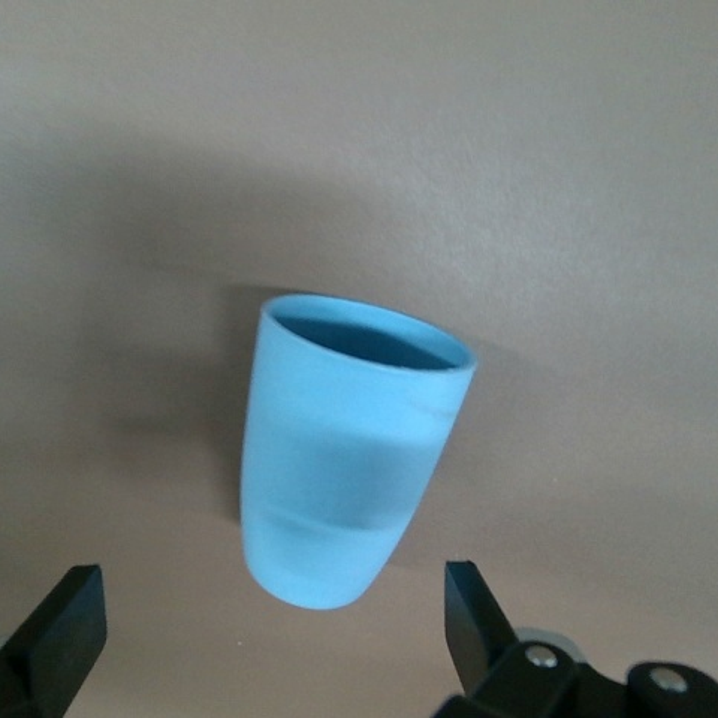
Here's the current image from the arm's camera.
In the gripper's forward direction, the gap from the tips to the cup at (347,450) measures 2 cm.
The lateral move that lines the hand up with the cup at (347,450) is 2 cm right.
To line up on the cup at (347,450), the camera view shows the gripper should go up.
